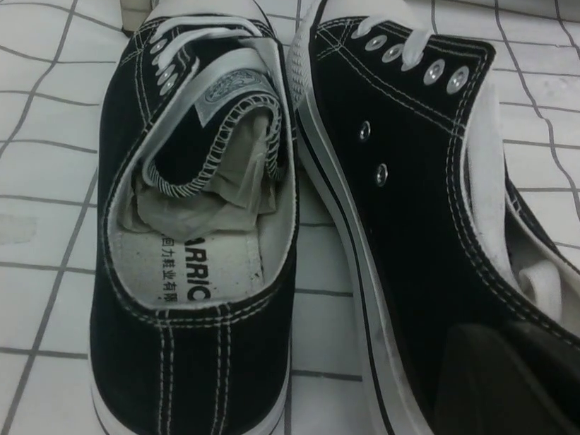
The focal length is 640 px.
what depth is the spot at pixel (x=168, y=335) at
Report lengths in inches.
6.3 inches.

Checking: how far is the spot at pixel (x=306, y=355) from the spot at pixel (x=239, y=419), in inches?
Straight line: 2.4 inches.

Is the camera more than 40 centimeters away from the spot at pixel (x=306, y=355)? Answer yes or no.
no

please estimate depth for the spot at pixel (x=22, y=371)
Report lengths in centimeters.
I'd estimate 22.6 centimeters.

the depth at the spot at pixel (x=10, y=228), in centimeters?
I'd estimate 27.3 centimeters.

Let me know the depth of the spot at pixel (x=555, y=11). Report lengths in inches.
The depth is 18.5 inches.

